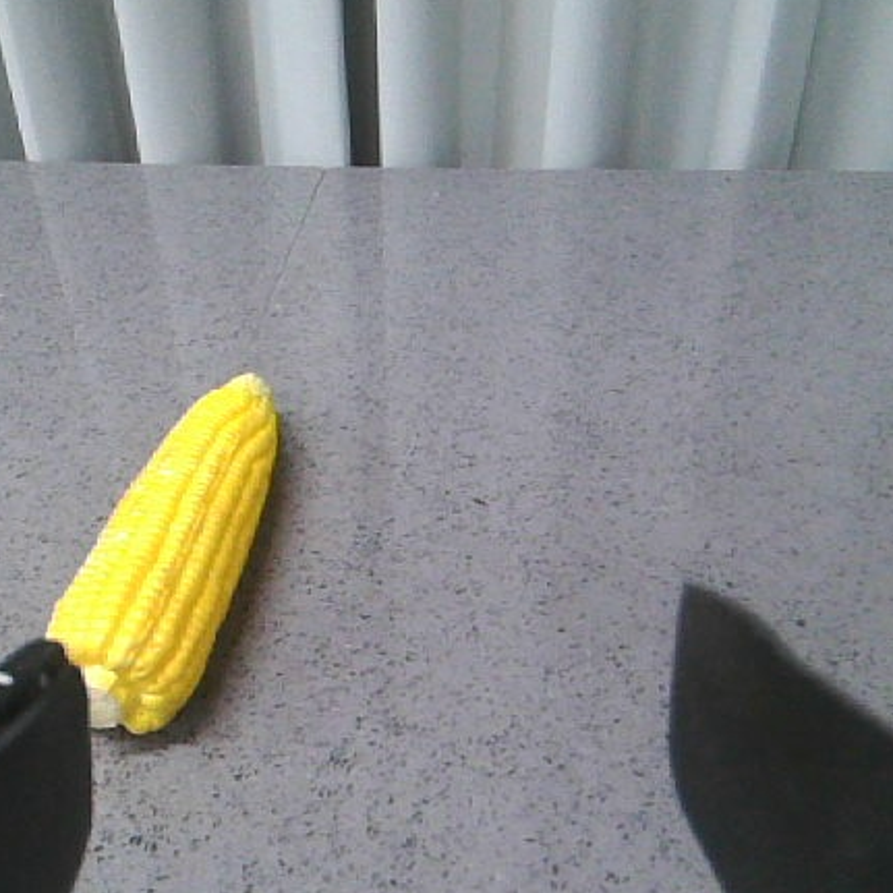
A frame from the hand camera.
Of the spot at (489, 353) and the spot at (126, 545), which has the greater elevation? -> spot at (126, 545)
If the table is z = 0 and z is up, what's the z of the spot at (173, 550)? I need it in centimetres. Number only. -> 4.5
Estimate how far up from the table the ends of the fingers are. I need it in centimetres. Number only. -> 17.6
